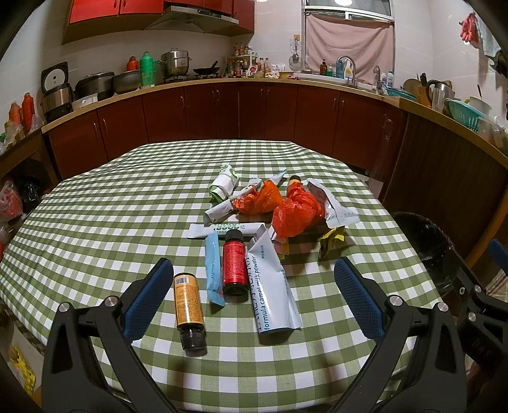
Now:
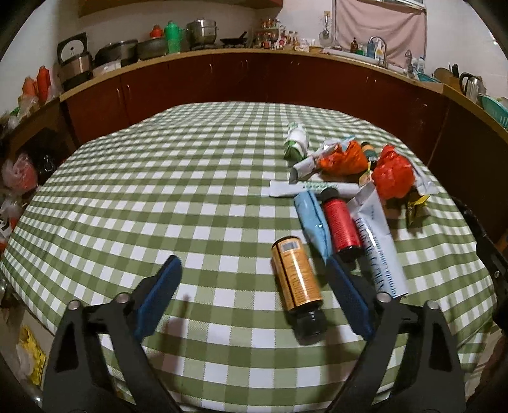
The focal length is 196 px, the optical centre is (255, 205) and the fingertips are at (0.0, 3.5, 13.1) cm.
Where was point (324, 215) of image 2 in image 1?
[222, 255]
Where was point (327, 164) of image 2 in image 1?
[239, 206]
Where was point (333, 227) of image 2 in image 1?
[226, 265]
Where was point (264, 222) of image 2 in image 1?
[178, 260]
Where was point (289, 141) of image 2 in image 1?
[211, 186]
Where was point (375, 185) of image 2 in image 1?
[272, 225]
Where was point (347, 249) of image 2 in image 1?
[231, 285]
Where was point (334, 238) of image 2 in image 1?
[224, 274]
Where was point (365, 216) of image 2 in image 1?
[254, 256]
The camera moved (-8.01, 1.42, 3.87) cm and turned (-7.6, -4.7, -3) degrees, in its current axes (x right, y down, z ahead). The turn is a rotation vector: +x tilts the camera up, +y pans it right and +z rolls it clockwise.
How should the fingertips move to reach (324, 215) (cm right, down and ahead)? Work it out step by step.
Same point in image 1: (222, 255)
Lens distortion: small
With the camera's turn undone = (222, 255) rotated by (7.6, 4.7, 3) degrees = (237, 226)
Shift in x = 237 - 324 = -87 px
Pixels from centre = 237 - 255 = -18 px
Depth = (focal length · move right - pixels from centre · move ahead) / shift = (196 · (-8.01) - (-18) · 3.87) / (-87) = (-1569.96 - (-69.66)) / (-87) = -1500.3 / (-87) = 17.2 cm
Right of the camera ≈ 6.4 cm
Down from the camera ≈ 0.9 cm
Offset = (right, down, depth) - fingertips = (6.4, 0.9, 17.2) - (0.0, 3.5, 13.1) = (6.4, -2.6, 4.1) cm
Would the fingertips close on that exact spot? no
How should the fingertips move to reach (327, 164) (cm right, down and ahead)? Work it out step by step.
Same point in image 1: (239, 206)
Lens distortion: small
With the camera's turn undone = (239, 206) rotated by (7.6, 4.7, 3) degrees = (256, 179)
Shift in x = 256 - 327 = -71 px
Pixels from centre = 256 - 255 = 1 px
Depth = (focal length · move right - pixels from centre · move ahead) / shift = (196 · (-8.01) - 1 · 3.87) / (-71) = (-1569.96 - 3.87) / (-71) = -1573.83 / (-71) = 22.2 cm
Right of the camera ≈ 8.7 cm
Down from the camera ≈ -5.0 cm
Offset = (right, down, depth) - fingertips = (8.7, -5.0, 22.2) - (0.0, 3.5, 13.1) = (8.7, -8.5, 9.1) cm
Would the fingertips close on that exact spot? no
